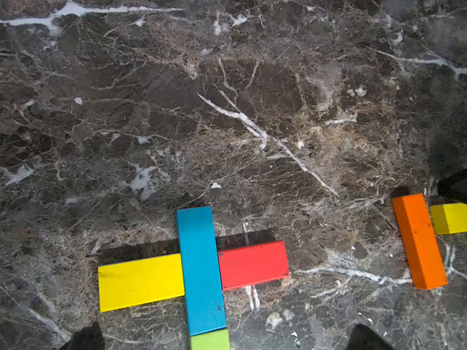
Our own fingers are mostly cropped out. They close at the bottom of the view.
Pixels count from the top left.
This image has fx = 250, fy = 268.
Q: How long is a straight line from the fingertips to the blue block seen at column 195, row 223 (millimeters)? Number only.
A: 113
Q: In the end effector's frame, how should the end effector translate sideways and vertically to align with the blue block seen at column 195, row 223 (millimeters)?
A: left: 20 and down: 23
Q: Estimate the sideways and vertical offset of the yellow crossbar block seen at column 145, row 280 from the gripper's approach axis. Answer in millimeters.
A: left: 55 and down: 50
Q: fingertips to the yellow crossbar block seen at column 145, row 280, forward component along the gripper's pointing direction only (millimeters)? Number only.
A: 77
